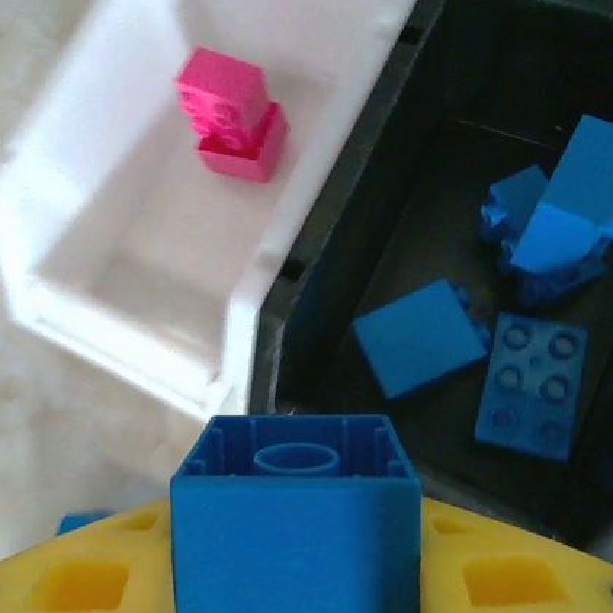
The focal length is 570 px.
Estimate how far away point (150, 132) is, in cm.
27.2
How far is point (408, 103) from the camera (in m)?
0.20
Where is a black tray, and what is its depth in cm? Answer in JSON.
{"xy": [504, 53], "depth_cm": 20.5}
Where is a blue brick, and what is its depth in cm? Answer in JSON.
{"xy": [295, 509], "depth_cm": 6.9}
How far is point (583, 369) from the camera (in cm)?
21.7
